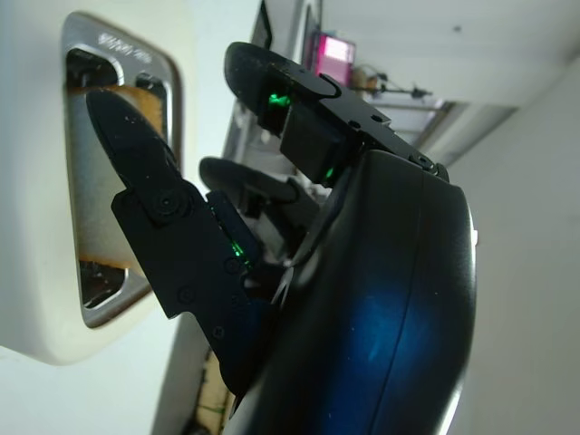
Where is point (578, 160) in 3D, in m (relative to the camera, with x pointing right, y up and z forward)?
(2.614, 0.469, 2.328)

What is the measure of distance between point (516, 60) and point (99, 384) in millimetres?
3774

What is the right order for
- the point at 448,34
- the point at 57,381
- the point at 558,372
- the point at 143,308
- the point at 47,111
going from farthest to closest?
1. the point at 448,34
2. the point at 558,372
3. the point at 57,381
4. the point at 143,308
5. the point at 47,111

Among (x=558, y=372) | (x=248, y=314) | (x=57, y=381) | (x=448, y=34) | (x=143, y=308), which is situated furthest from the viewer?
(x=448, y=34)

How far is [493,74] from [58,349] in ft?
12.602

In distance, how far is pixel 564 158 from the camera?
8.057 feet

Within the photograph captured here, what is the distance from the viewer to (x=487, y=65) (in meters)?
2.722

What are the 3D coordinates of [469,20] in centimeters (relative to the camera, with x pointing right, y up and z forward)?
(165.5, 171.1, 236.5)

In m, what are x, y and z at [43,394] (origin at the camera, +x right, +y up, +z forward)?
(-0.268, -0.203, 0.296)

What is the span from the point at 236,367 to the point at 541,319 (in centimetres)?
329.8

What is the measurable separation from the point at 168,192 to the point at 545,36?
140.95 inches

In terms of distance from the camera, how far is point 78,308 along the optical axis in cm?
12.8

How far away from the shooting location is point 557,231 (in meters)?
2.373

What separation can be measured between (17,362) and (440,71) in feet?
12.143

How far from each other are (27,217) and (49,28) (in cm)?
7.3

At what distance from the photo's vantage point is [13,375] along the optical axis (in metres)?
0.260

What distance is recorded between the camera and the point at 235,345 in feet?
0.223

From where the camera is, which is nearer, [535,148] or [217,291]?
[217,291]

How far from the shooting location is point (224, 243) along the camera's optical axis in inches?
2.93

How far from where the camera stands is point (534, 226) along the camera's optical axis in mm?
2589

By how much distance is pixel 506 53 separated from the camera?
8.349ft

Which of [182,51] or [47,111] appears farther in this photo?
[182,51]

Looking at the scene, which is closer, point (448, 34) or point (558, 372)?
point (558, 372)
